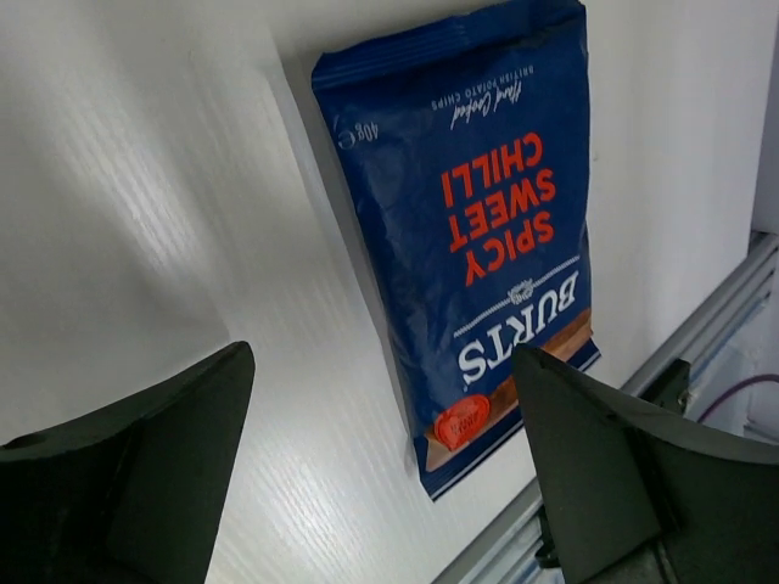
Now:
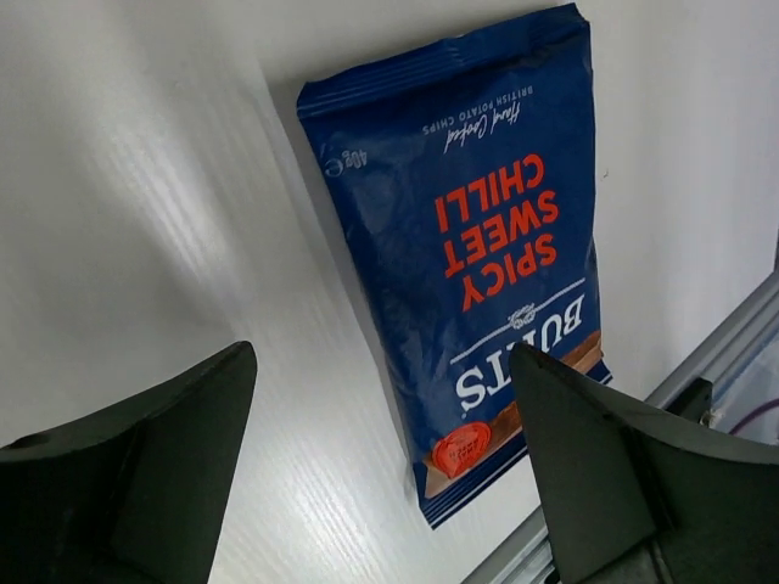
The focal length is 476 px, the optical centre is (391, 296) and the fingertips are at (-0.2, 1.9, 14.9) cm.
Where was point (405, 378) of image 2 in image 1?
[410, 352]
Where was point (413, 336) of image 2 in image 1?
[419, 309]
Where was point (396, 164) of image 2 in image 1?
[405, 139]
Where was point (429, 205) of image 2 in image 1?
[435, 179]
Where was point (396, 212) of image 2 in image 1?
[404, 186]
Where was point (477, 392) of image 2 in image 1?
[478, 365]
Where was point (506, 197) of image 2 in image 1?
[507, 175]
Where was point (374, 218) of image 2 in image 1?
[383, 191]
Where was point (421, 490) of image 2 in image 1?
[422, 464]
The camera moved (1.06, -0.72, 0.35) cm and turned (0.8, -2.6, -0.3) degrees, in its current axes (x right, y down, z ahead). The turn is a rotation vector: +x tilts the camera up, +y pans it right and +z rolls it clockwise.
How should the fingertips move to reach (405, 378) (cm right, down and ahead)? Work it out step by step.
Same point in image 1: (410, 352)
Lens distortion: small
With the camera's turn undone = (410, 352) rotated by (-0.8, 2.6, 0.3) degrees = (431, 359)
Shift in x = 431 − 405 = 26 px
Pixels from centre = 431 − 391 = 40 px
Depth = (focal length × move right − pixels from centre × move ahead) ÷ shift = (476 × 1.06 − 40 × 0.35) ÷ 26 = (504.56 − 14) ÷ 26 = 490.56 ÷ 26 = 18.9 cm
Right of the camera = (x − centre x) × depth ÷ focal length = (405 − 391) × 18.9 ÷ 476 = 0.6 cm
Down from the camera = (y − centre y) × depth ÷ focal length = (378 − 296) × 18.9 ÷ 476 = 3.3 cm
From the fingertips = (right, down, depth) − fingertips = (0.6, 3.3, 18.9) − (-0.2, 1.9, 14.9) = (0.8, 1.4, 4.0) cm
Between the fingers? no
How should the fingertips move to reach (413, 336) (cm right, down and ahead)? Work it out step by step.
Same point in image 1: (419, 309)
Lens distortion: small
With the camera's turn undone = (419, 309) rotated by (-0.8, 2.6, 0.3) degrees = (441, 316)
Shift in x = 441 − 413 = 28 px
Pixels from centre = 441 − 391 = 50 px
Depth = (focal length × move right − pixels from centre × move ahead) ÷ shift = (476 × 1.06 − 50 × 0.35) ÷ 28 = (504.56 − 17.5) ÷ 28 = 487.06 ÷ 28 = 17.4 cm
Right of the camera = (x − centre x) × depth ÷ focal length = (413 − 391) × 17.4 ÷ 476 = 0.8 cm
Down from the camera = (y − centre y) × depth ÷ focal length = (336 − 296) × 17.4 ÷ 476 = 1.5 cm
From the fingertips = (right, down, depth) − fingertips = (0.8, 1.5, 17.4) − (-0.2, 1.9, 14.9) = (1.0, -0.4, 2.5) cm
Between the fingers? no
